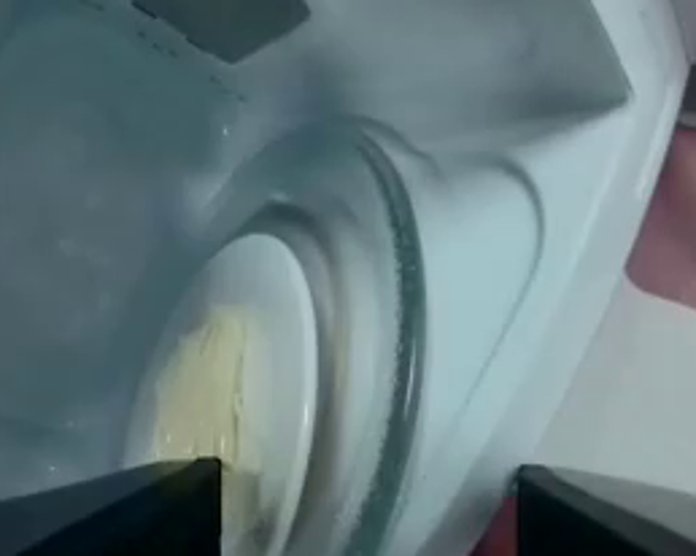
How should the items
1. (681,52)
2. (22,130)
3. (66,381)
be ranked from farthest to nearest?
(66,381) > (22,130) > (681,52)

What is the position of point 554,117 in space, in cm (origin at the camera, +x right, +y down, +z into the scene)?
(5.3, -4.1, 9.4)

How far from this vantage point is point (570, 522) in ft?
0.20

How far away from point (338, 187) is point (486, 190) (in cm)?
6.3

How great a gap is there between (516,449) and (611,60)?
91mm

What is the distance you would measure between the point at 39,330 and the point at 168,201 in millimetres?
129

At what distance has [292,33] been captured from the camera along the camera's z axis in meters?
0.13

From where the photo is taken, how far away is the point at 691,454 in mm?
80

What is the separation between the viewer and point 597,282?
0.09m

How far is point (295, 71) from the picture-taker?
163 millimetres

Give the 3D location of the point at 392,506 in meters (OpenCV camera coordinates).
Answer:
(0.010, 0.052, 0.086)

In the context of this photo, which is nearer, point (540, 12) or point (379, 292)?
point (540, 12)

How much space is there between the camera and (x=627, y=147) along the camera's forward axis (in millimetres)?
81

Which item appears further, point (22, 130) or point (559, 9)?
point (22, 130)

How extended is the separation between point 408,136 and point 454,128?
0.02 meters

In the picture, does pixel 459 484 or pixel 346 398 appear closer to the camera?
pixel 459 484

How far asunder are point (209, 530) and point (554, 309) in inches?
3.60

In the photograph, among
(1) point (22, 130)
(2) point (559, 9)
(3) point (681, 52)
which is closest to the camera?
(2) point (559, 9)

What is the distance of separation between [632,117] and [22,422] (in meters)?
0.37

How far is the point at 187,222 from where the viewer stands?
0.914 ft

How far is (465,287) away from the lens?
0.325ft

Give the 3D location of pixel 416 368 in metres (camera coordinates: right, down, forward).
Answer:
(0.017, 0.022, 0.097)

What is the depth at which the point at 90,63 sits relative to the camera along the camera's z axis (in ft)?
0.69
